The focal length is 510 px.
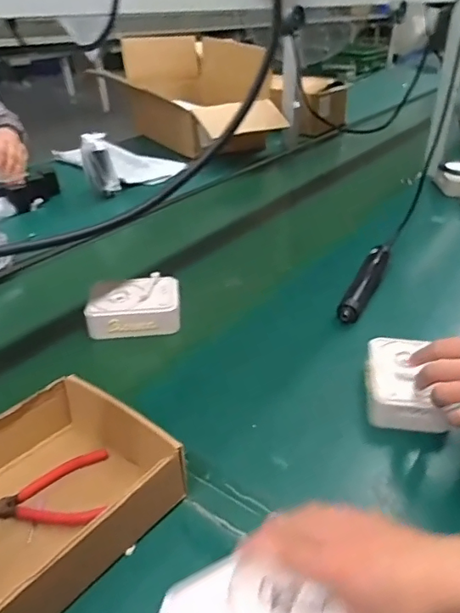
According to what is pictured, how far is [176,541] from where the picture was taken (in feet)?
1.581

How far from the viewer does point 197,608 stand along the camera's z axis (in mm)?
378

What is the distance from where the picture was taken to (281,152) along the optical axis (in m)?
1.597

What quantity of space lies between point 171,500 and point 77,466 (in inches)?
4.31

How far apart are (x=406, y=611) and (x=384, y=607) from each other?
1.5cm

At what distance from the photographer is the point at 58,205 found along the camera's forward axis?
1.153 metres

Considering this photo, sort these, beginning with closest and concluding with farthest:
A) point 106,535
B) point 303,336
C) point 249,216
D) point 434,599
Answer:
point 434,599, point 106,535, point 303,336, point 249,216

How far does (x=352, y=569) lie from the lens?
0.359m

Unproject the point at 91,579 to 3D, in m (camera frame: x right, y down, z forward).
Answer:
(-0.116, 0.234, 0.448)

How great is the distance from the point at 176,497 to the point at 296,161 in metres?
1.316

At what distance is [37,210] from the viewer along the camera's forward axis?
1134mm

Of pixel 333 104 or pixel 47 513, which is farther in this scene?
pixel 333 104

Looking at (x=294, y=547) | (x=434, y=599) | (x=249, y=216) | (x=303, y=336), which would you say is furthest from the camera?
(x=249, y=216)

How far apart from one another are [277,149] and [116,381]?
0.991 meters

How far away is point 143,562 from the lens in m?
0.467

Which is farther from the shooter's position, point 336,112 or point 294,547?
point 336,112

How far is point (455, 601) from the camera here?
1.069 feet

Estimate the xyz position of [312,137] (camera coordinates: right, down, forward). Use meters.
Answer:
(0.259, -0.509, 1.559)

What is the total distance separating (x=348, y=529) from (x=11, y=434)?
1.149 ft

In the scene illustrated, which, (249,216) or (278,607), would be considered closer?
(278,607)

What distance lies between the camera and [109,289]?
31.43 inches

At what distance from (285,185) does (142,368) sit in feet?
2.989

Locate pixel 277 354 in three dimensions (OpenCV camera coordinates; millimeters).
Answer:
(87, 85, 888)
